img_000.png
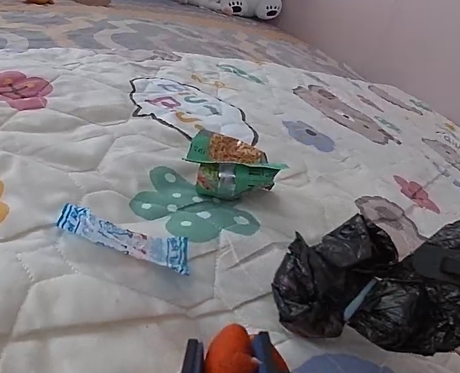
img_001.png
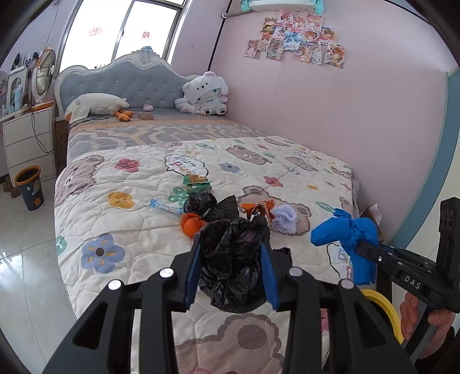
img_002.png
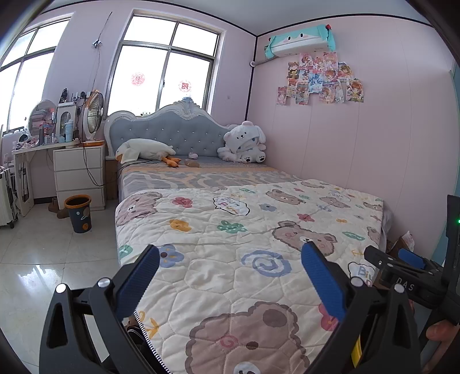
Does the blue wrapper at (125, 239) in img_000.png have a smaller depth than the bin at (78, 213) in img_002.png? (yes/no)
Yes.
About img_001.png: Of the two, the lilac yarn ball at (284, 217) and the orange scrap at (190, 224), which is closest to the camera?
The orange scrap.
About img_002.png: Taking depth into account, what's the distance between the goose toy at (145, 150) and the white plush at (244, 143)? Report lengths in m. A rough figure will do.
Approx. 1.30 m.
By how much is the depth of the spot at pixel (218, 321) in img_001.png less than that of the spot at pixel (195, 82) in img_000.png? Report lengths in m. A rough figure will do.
0.36 m.
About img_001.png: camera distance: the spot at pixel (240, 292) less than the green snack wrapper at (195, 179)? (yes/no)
Yes.
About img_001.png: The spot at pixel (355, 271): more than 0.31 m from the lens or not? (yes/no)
No.
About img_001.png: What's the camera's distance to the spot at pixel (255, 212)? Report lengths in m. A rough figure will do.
Approx. 0.35 m.
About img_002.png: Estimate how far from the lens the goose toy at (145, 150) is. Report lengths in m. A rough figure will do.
Approx. 1.62 m.
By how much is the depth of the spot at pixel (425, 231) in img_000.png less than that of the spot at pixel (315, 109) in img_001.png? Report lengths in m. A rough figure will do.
1.07 m.
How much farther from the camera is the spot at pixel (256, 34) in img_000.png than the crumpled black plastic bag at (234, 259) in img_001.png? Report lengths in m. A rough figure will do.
1.46 m.
